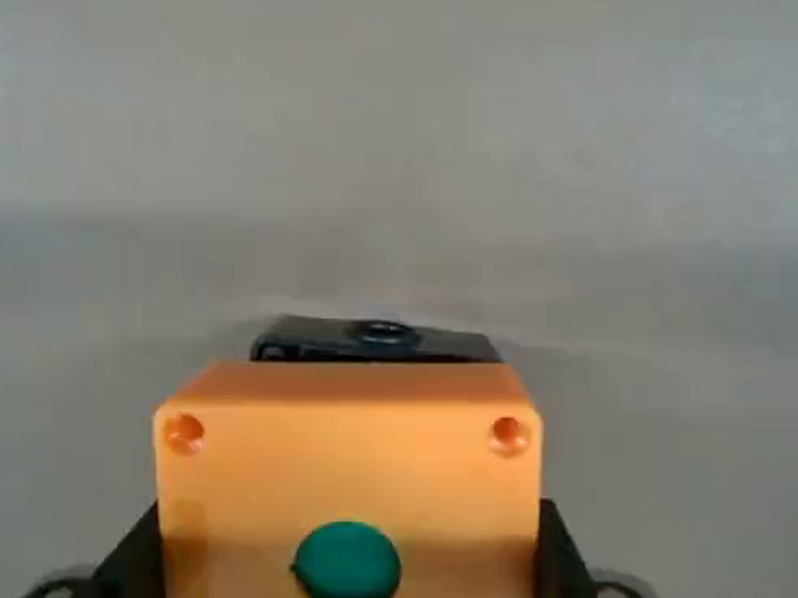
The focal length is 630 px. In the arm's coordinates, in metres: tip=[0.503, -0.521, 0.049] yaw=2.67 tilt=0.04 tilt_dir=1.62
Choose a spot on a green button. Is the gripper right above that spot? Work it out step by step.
Green button: at (345, 566)
Going straight down, the gripper lands at: (359, 514)
Offset right in the picture ≈ 0.000 m
Offset up in the picture ≈ 0.005 m (measured in the arm's xy plane; from this camera angle, the point appears below the landing spot)
Picture right, in the arm's axes = (cos(yaw), sin(yaw)) = (cos(2.67), sin(2.67)) = (-0.891, 0.454)
Picture up, in the arm's axes = (-sin(yaw), cos(yaw)) = (-0.454, -0.891)
Move = offset right × picture right + offset up × picture up = 0.000 × (-0.891, 0.454) + 0.005 × (-0.454, -0.891) = (-0.002, -0.004) m
Target = tip + move = (0.503, -0.521) + (-0.002, -0.004) = (0.501, -0.525) m
Distance to move = √((-0.002)² + (-0.004)²) = 0.004 m
Lined up (within 0.02 m)? 0.004 < 0.02, so yes
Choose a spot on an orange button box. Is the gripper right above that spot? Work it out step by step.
Orange button box: at (345, 455)
Going straight down, the gripper lands at: (359, 514)
Offset right in the picture ≈ -0.001 m
Offset up in the picture ≈ 0.028 m
Picture right, in the arm's axes = (cos(yaw), sin(yaw)) = (cos(2.67), sin(2.67)) = (-0.891, 0.454)
Picture up, in the arm's axes = (-sin(yaw), cos(yaw)) = (-0.454, -0.891)
Move = offset right × picture right + offset up × picture up = -0.001 × (-0.891, 0.454) + 0.028 × (-0.454, -0.891) = (-0.012, -0.025) m
Target = tip + move = (0.503, -0.521) + (-0.012, -0.025) = (0.491, -0.546) m
Distance to move = √((-0.012)² + (-0.025)²) = 0.028 m
Lined up (within 0.02 m)? 0.028 ≥ 0.02, so no
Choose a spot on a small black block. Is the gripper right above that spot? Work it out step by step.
Small black block: at (376, 340)
Going straight down, the gripper lands at: (359, 514)
Offset right in the picture ≈ 0.004 m
Offset up in the picture ≈ 0.037 m
Picture right, in the arm's axes = (cos(yaw), sin(yaw)) = (cos(2.67), sin(2.67)) = (-0.891, 0.454)
Picture up, in the arm's axes = (-sin(yaw), cos(yaw)) = (-0.454, -0.891)
Move = offset right × picture right + offset up × picture up = 0.004 × (-0.891, 0.454) + 0.037 × (-0.454, -0.891) = (-0.020, -0.031) m
Target = tip + move = (0.503, -0.521) + (-0.020, -0.031) = (0.483, -0.552) m
Distance to move = √((-0.020)² + (-0.031)²) = 0.037 m
Lined up (within 0.02 m)? 0.037 ≥ 0.02, so no
